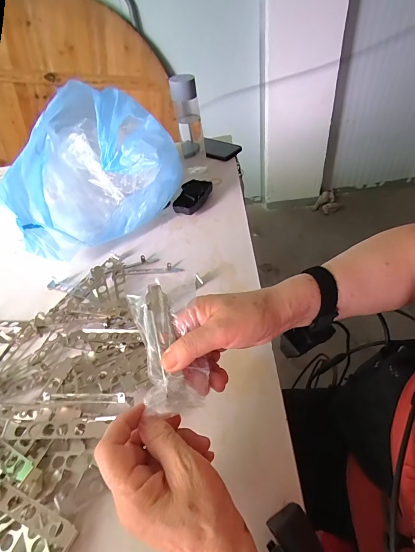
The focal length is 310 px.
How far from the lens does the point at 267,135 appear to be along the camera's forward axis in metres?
1.564

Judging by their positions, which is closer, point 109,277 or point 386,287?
point 386,287

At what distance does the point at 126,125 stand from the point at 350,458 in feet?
2.387

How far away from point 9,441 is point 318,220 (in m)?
1.641

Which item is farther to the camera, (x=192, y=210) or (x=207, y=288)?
(x=192, y=210)

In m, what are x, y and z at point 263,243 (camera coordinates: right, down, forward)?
(0.308, -0.175, 1.664)

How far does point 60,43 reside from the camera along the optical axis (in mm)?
1232

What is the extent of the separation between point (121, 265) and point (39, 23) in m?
1.248

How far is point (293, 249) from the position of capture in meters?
1.658

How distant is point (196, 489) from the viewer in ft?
0.701

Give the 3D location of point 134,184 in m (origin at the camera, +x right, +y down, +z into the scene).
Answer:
(-0.154, -0.192, 0.659)

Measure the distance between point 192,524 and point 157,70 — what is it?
1.538 m

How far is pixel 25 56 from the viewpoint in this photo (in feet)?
4.050

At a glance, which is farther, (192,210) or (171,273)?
(192,210)

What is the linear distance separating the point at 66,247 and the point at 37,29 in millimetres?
1151

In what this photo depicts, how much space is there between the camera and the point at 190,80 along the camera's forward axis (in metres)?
0.620

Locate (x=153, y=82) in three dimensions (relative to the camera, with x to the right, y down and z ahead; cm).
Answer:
(-23.0, -82.5, 134.5)

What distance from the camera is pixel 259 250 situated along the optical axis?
1.660 m

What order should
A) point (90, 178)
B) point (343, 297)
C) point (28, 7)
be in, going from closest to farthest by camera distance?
point (343, 297) < point (90, 178) < point (28, 7)

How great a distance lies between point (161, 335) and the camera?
29.7 centimetres

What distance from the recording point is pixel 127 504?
0.205 metres

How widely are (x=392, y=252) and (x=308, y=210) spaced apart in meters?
1.455

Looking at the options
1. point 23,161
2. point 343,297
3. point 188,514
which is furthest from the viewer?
point 23,161
